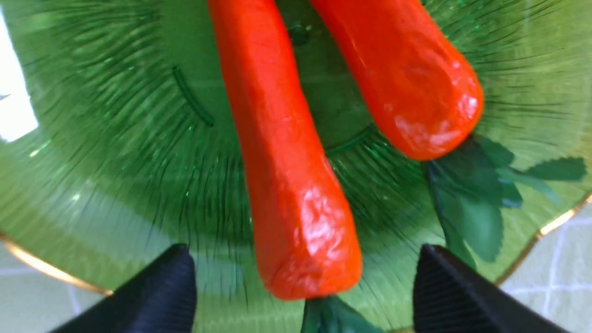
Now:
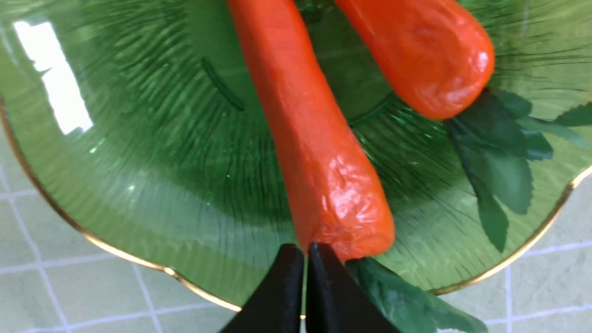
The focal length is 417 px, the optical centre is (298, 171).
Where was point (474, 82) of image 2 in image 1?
[461, 127]
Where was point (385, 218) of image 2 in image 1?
[355, 255]
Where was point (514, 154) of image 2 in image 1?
[488, 202]
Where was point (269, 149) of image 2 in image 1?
[236, 170]
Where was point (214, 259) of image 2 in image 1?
hidden
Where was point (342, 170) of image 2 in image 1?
[317, 203]
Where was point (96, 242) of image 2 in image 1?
[26, 257]
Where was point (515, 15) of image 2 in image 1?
[500, 64]
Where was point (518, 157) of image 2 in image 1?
[491, 205]
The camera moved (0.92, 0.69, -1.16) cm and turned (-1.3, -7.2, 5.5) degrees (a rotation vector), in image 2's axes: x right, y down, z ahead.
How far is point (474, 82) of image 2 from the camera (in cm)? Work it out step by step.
In image 1: (461, 127)
Lens distortion: small
Corrected for the turn = (461, 127) rotated by (1.3, 7.2, -5.5) degrees = (520, 95)
Disparity in x = 520 - 474 = 46 px
Pixels from centre = 520 - 298 = 222 px
Depth = (focal length · move right - pixels from centre · move ahead) / disparity = (417 · 0.92 - 222 · (-1.16)) / 46 = (383.64 - (-257.52)) / 46 = 641.16 / 46 = 13.9 cm
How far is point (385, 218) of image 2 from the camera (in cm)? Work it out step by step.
In image 1: (355, 255)
Lens distortion: small
Corrected for the turn = (355, 255) rotated by (1.3, 7.2, -5.5) degrees = (417, 239)
Disparity in x = 417 - 385 = 32 px
Pixels from centre = 417 - 298 = 119 px
Depth = (focal length · move right - pixels from centre · move ahead) / disparity = (417 · 0.92 - 119 · (-1.16)) / 32 = (383.64 - (-138.04)) / 32 = 521.68 / 32 = 16.3 cm
